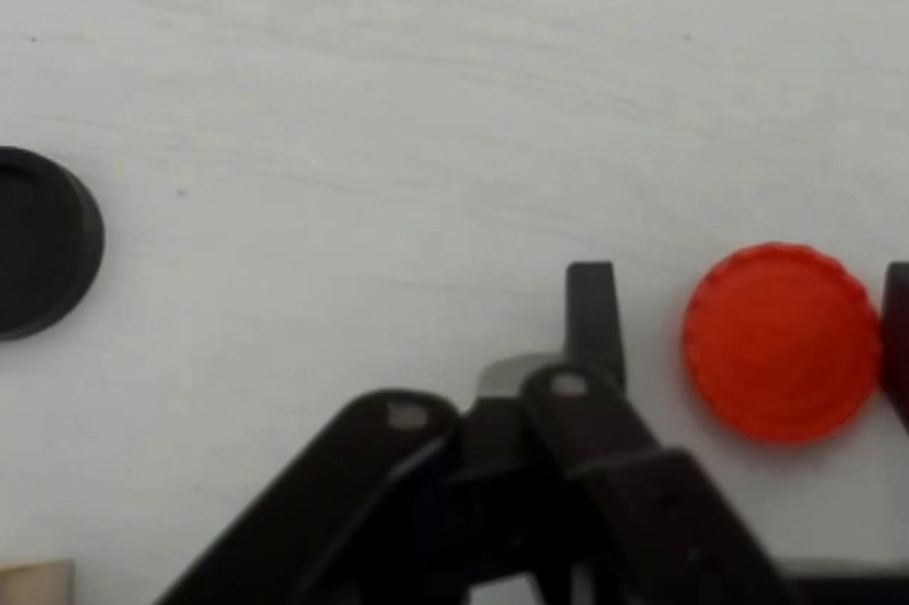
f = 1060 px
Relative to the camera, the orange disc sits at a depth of 0.170 meters.
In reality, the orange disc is 0.031 meters wide.
